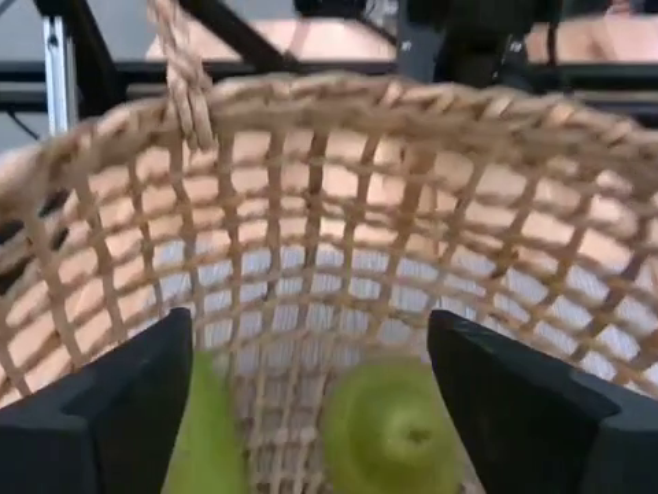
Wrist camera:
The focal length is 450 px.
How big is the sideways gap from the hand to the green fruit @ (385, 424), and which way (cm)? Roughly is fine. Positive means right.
+4
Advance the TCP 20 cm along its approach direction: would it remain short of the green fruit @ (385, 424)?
No
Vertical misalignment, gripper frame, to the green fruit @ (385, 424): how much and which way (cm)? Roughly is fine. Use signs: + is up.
-9
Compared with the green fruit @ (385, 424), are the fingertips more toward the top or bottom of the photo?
Top
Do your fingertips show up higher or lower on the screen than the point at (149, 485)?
Higher
